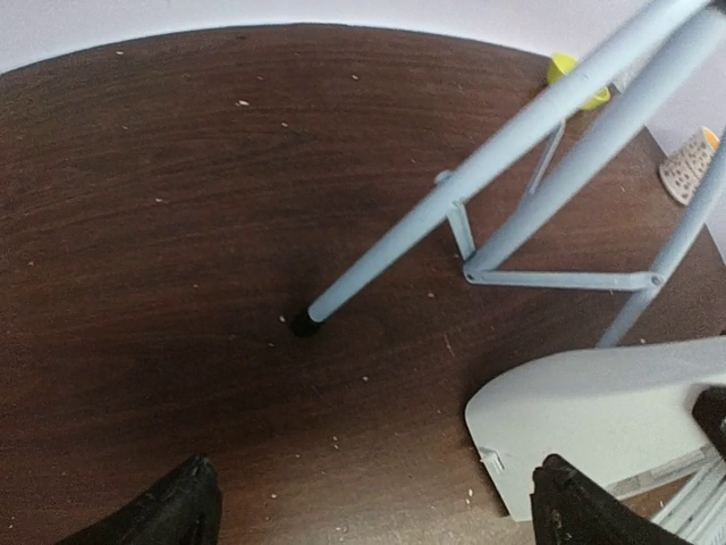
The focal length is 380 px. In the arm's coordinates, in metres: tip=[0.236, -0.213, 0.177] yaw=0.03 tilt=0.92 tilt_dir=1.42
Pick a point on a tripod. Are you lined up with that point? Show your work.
Tripod: pixel (626, 118)
Going straight down, the gripper lands at: (317, 470)
Error right in the picture ≈ 0.110 m
Error up in the picture ≈ 0.140 m
Picture right, in the arm's axes = (cos(yaw), sin(yaw)) = (cos(0.03), sin(0.03)) = (1.000, 0.030)
Picture up, in the arm's axes = (-sin(yaw), cos(yaw)) = (-0.030, 1.000)
Move = error right * picture right + error up * picture up = 0.110 * (1.000, 0.030) + 0.140 * (-0.030, 1.000) = (0.106, 0.143) m
New position = tip + move = (0.236, -0.213) + (0.106, 0.143) = (0.342, -0.070) m
Length of the move = sqrt(0.106^2 + 0.143^2) = 0.178 m
Lined up (within 0.02 m)? 0.178 >= 0.02, so no
